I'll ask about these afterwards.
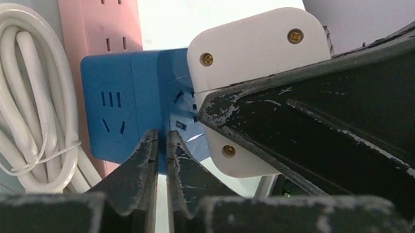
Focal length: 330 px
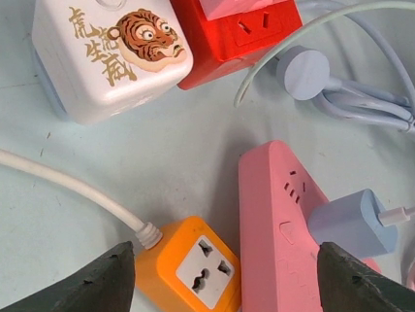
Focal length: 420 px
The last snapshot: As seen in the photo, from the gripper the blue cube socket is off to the right.
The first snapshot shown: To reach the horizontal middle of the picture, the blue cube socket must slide right.
